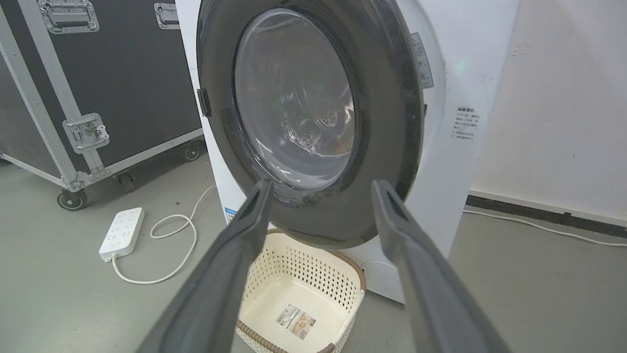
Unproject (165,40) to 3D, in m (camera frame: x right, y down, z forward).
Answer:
(-0.663, -0.612, 1.084)

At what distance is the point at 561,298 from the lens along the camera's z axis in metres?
0.594

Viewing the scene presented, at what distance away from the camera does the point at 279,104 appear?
53.6 cm

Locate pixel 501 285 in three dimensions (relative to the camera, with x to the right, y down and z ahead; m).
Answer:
(0.505, 0.293, 0.645)

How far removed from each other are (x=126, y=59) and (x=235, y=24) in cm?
81.7

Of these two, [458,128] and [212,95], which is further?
[212,95]

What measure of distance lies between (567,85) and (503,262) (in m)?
0.539

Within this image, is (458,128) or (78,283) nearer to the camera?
(458,128)

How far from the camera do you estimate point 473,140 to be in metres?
0.356

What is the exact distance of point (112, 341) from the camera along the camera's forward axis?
560 mm

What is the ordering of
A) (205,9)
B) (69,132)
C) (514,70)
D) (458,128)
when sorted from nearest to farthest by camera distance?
(458,128)
(205,9)
(514,70)
(69,132)

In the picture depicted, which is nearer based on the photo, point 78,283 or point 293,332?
point 293,332

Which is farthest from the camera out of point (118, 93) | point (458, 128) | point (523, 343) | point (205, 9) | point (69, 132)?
point (118, 93)

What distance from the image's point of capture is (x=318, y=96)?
48.5 cm

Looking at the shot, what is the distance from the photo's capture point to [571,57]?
0.626m

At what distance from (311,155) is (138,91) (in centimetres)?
93.9

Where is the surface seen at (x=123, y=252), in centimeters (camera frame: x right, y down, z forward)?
(-62.0, 24.9, 79.8)

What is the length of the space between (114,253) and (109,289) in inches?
5.36

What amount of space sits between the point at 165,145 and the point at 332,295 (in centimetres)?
106.7

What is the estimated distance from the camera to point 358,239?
0.374 m

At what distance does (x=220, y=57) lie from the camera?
1.612ft

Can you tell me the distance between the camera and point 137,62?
3.286ft
